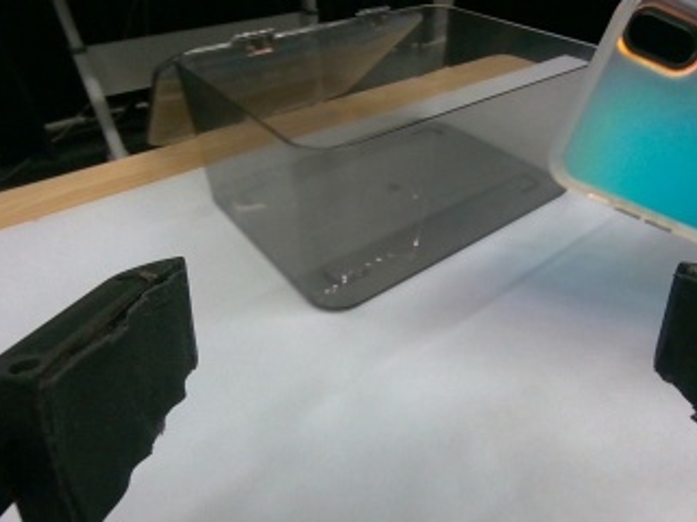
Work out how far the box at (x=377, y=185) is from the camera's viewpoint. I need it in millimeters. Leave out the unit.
221
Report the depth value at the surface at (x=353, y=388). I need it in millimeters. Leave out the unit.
224
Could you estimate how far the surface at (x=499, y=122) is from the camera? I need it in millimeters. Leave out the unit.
249
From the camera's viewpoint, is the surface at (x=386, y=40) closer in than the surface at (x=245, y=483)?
no
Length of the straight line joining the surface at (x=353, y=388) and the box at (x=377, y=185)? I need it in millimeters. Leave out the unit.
96
